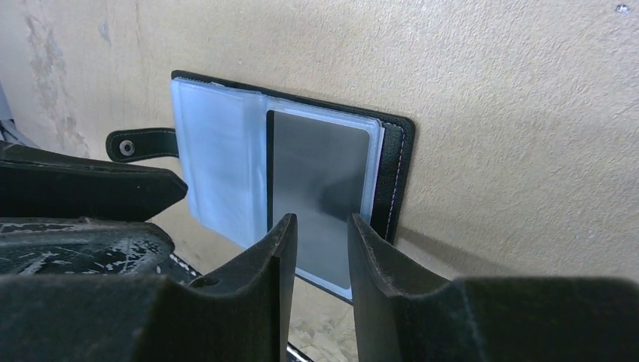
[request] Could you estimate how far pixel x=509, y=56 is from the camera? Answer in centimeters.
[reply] Around 10.2cm
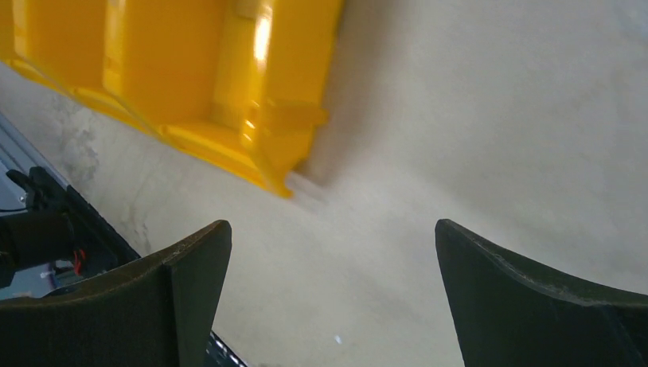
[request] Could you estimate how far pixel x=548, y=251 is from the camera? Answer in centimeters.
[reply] Around 18.2cm
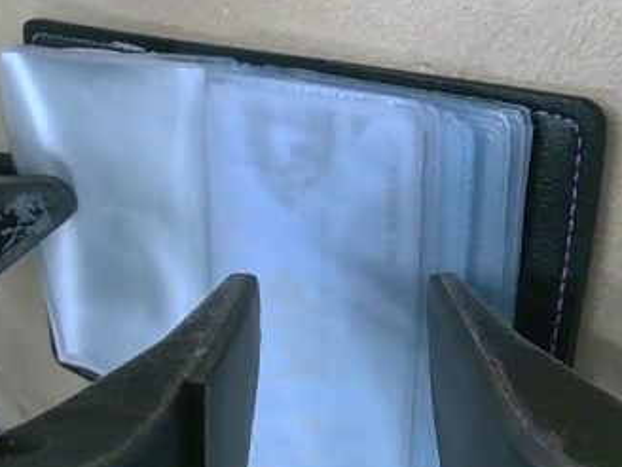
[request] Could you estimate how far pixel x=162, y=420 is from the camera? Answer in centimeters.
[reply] Around 8.2cm
